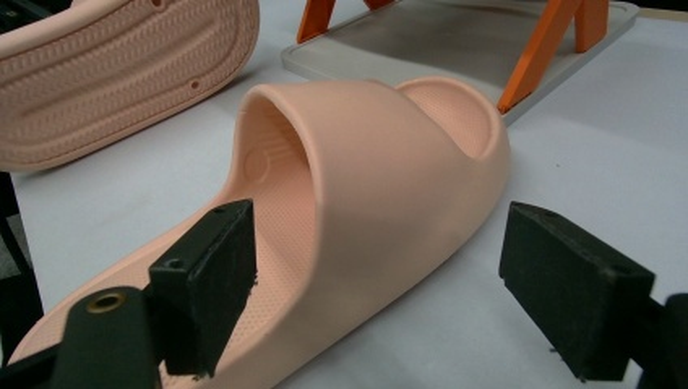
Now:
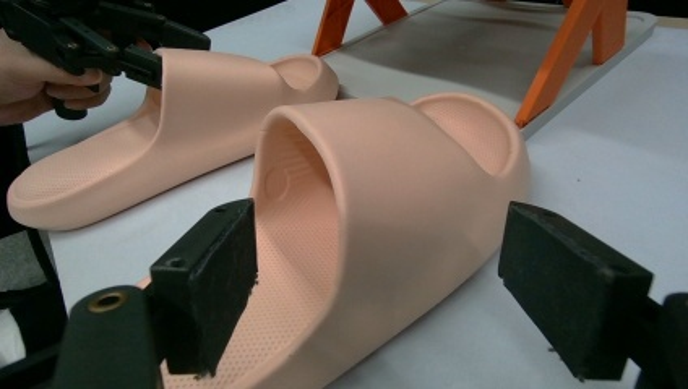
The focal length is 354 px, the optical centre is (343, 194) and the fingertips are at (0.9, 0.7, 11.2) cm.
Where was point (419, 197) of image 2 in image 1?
[398, 181]
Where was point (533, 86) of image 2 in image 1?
[515, 72]
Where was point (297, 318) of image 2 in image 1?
[274, 298]
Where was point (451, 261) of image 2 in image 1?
[430, 244]
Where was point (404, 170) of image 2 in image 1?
[384, 154]
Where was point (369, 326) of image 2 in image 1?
[345, 306]
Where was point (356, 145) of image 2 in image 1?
[337, 129]
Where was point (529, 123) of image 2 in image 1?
[511, 109]
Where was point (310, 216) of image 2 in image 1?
[291, 200]
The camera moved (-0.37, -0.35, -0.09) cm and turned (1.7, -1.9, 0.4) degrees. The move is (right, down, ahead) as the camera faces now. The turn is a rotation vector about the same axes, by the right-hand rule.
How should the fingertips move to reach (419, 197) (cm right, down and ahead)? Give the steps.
Match in image 1: (398, 181)
Lens distortion: small
Without the rotation = (398, 181) rotated by (-1.7, 1.9, -0.4) degrees = (410, 191)
Shift in x = 410 - 419 = -9 px, too small to triangulate
Estimated depth ≈ 14.0 cm
Right of the camera = (x - centre x) · depth / focal length = (419 - 343) · 14.0 / 354 = 3.0 cm
Down from the camera = (y - centre y) · depth / focal length = (197 - 194) · 14.0 / 354 = 0.1 cm
From the fingertips = (right, down, depth) - fingertips = (3.0, 0.1, 14.0) - (0.9, 0.7, 11.2) = (2.1, -0.6, 2.8) cm
Between the fingers? no
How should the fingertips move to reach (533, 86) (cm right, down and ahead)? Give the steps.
Match in image 1: (515, 72)
Lens distortion: small
Without the rotation = (515, 72) rotated by (-1.7, 1.9, -0.4) degrees = (527, 80)
Shift in x = 527 - 533 = -6 px, too small to triangulate
Estimated depth ≈ 22.0 cm
Right of the camera = (x - centre x) · depth / focal length = (533 - 343) · 22.0 / 354 = 11.8 cm
Down from the camera = (y - centre y) · depth / focal length = (86 - 194) · 22.0 / 354 = -6.7 cm
From the fingertips = (right, down, depth) - fingertips = (11.8, -6.7, 22.0) - (0.9, 0.7, 11.2) = (10.9, -7.4, 10.8) cm
Between the fingers? no
